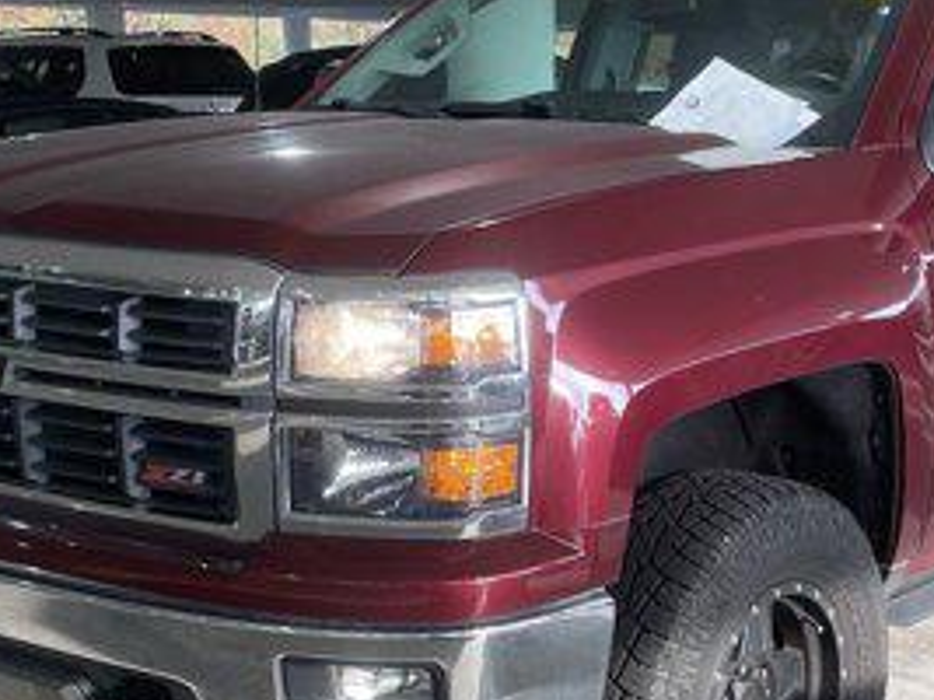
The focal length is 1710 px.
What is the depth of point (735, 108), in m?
3.475
